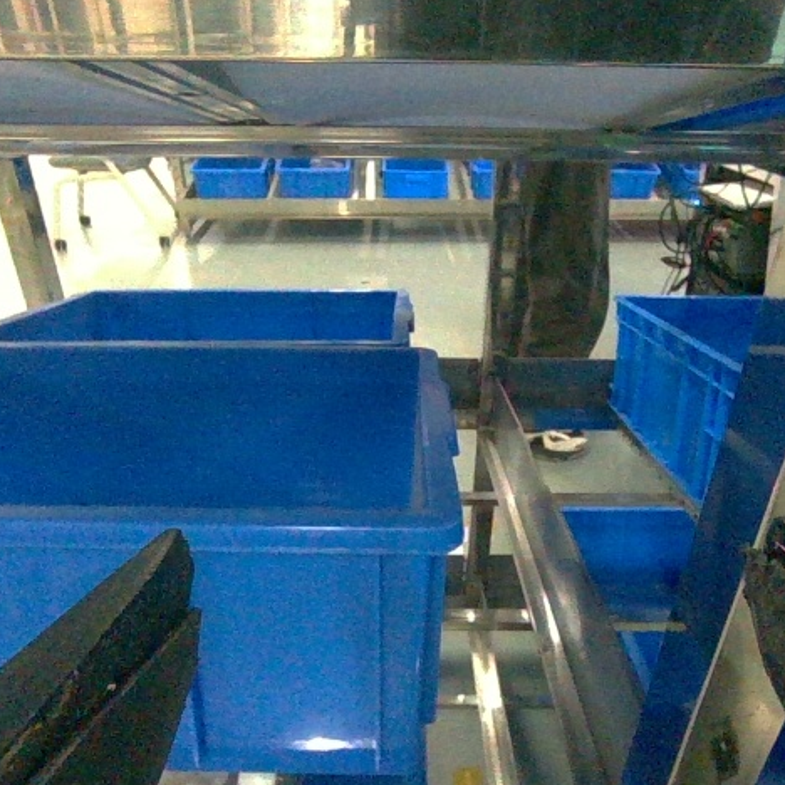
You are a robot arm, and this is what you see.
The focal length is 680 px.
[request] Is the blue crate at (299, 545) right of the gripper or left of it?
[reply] Left for the blue crate at (299, 545).
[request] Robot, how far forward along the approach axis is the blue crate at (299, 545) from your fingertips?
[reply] Around 0.165 m forward.
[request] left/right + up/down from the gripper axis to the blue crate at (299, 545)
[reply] Move the gripper 0.063 m left and 0.150 m down.
